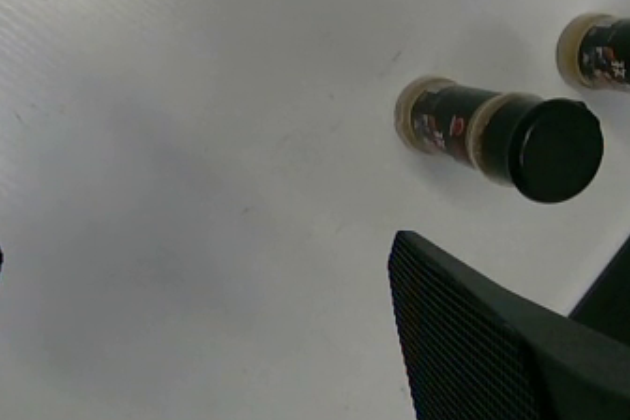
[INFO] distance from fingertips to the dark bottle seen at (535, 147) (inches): 6.9
